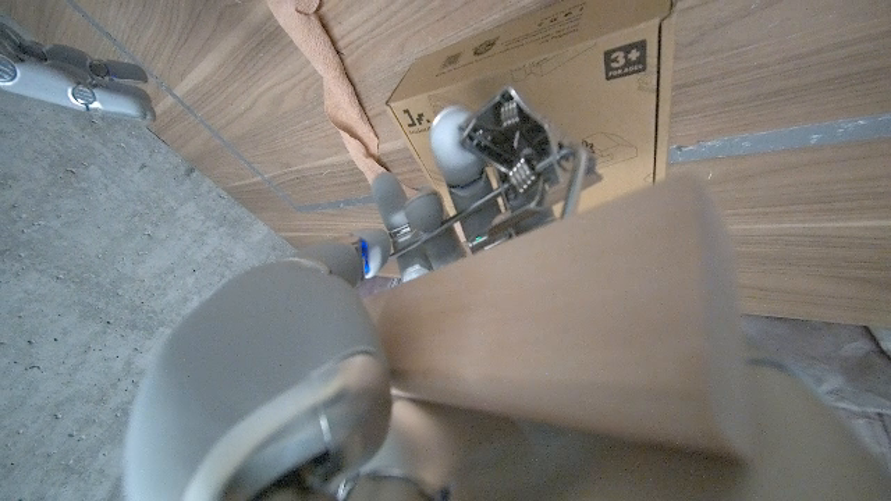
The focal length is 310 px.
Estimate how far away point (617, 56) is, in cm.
18.2
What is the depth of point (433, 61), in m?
0.278
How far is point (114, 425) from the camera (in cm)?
63.3
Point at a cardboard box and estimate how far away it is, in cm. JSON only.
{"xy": [579, 54], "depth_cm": 18.9}
